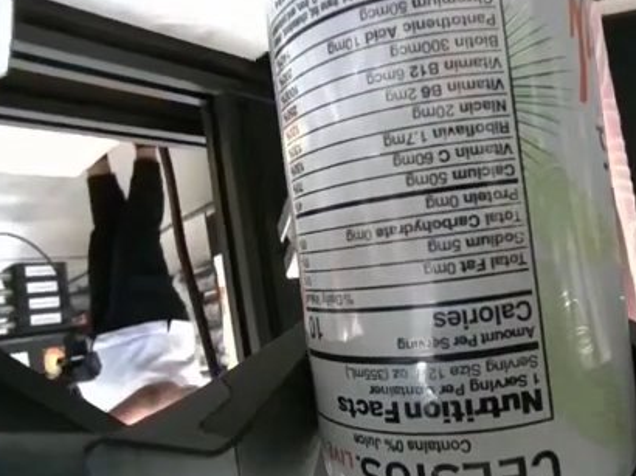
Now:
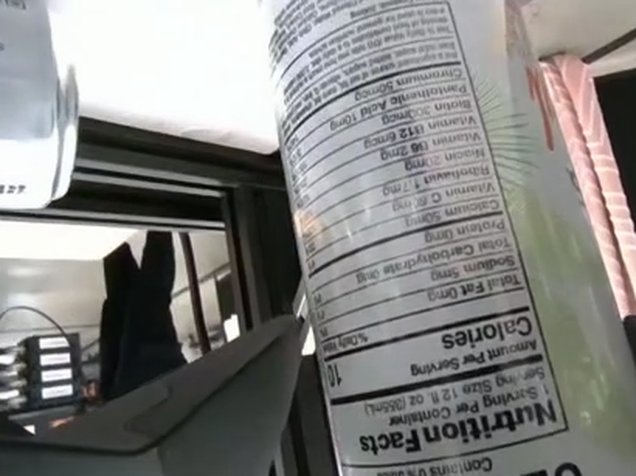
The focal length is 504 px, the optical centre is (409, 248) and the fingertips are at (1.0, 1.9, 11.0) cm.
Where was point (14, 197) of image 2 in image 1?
out of view
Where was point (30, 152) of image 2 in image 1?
out of view
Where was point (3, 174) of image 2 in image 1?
out of view
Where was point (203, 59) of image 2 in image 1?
out of view
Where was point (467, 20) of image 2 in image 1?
out of view
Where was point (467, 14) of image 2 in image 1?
out of view
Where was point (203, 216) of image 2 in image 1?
[182, 129]
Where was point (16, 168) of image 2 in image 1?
out of view
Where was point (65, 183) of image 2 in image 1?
[4, 60]
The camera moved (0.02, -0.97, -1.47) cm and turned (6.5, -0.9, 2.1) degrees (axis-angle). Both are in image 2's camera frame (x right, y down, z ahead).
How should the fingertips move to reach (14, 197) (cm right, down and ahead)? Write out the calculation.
Match in image 1: out of view, so can't triangulate
Estimated depth ~ 13.1 cm
Right of the camera ~ -10.4 cm
Down from the camera ~ -1.4 cm
Offset = (right, down, depth) - fingertips = (-10.4, -1.4, 13.1) - (1.0, 1.9, 11.0) = (-11.4, -3.3, 2.1) cm
Is that point where the fingertips would close? no
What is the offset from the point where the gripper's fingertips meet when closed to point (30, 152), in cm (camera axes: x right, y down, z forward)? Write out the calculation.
Match in image 1: out of view, so can't triangulate
Estimated depth ~ 12.4 cm
Right of the camera ~ -9.5 cm
Down from the camera ~ -2.4 cm
Offset = (right, down, depth) - fingertips = (-9.5, -2.4, 12.4) - (1.0, 1.9, 11.0) = (-10.5, -4.3, 1.4) cm
Is that point where the fingertips would close? no
